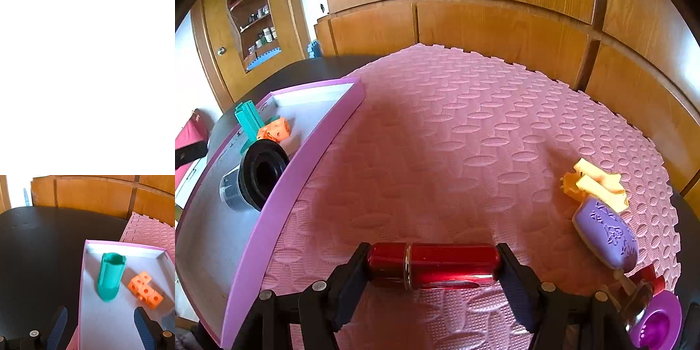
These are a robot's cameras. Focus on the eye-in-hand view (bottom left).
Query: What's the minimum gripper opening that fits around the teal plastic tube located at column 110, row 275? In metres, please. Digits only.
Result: 0.034
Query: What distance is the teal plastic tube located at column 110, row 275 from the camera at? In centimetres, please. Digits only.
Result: 18.0
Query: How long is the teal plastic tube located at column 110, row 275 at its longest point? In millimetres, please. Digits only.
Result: 74
